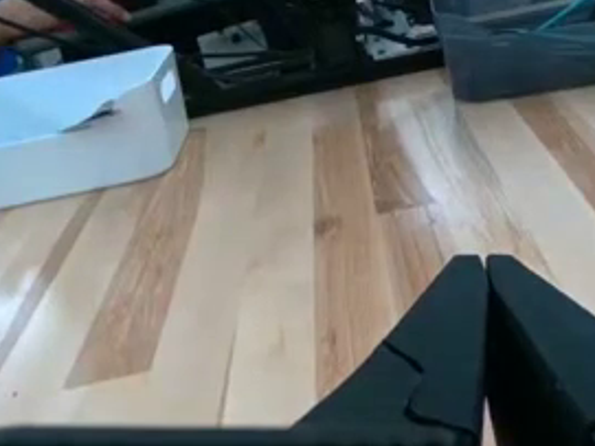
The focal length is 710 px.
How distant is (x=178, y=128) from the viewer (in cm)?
67.6

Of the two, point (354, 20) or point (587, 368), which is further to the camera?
point (354, 20)

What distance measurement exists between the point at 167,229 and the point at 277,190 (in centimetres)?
8.2

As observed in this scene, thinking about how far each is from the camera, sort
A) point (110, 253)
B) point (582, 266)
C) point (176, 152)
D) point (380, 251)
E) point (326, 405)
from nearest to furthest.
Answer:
1. point (326, 405)
2. point (582, 266)
3. point (380, 251)
4. point (110, 253)
5. point (176, 152)

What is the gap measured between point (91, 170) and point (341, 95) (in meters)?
0.24

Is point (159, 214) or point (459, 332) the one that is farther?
point (159, 214)

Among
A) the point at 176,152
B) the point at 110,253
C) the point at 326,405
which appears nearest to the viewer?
the point at 326,405

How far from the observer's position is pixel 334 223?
476 mm

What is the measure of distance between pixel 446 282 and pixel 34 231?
52.7 centimetres

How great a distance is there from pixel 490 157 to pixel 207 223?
207mm

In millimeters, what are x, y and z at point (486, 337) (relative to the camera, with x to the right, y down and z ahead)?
(21, 13, 79)

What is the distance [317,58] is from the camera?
2.402 ft

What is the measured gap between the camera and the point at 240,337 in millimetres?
393

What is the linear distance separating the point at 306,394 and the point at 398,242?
0.418 feet

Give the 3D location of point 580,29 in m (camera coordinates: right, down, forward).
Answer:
(0.238, -0.162, 0.563)

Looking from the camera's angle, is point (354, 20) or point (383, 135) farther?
point (354, 20)

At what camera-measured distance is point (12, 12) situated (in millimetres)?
811

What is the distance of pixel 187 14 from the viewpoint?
1.22 metres

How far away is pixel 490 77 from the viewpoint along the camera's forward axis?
60.2 centimetres

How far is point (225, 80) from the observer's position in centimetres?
76.5

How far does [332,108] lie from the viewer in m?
0.67

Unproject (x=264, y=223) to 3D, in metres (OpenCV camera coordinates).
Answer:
(-0.020, -0.001, 0.500)

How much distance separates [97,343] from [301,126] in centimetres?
29.5
